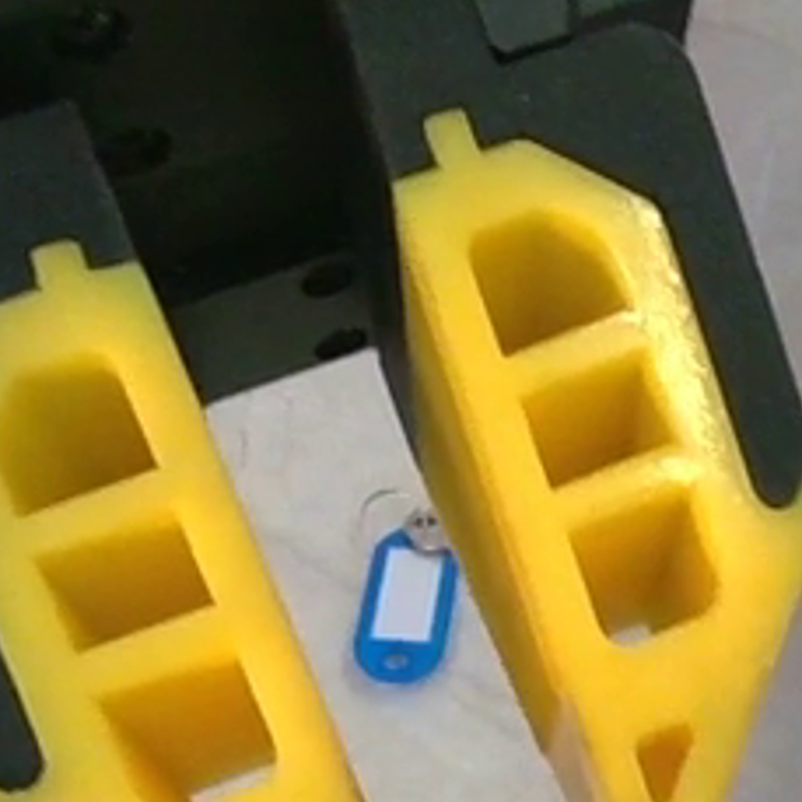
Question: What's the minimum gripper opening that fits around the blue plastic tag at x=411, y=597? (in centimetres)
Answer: My estimate is 2.3 centimetres.

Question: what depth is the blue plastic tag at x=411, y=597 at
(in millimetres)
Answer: I'd say 341 millimetres.

